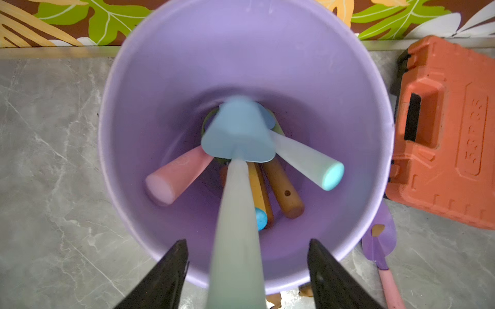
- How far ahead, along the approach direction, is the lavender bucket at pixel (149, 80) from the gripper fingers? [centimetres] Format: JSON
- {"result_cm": 8.3}
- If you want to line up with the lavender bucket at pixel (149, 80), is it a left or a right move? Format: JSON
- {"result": "left"}
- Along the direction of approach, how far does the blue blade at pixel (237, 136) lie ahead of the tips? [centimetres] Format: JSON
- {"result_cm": 8.9}
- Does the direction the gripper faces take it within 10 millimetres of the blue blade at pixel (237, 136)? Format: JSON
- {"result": false}
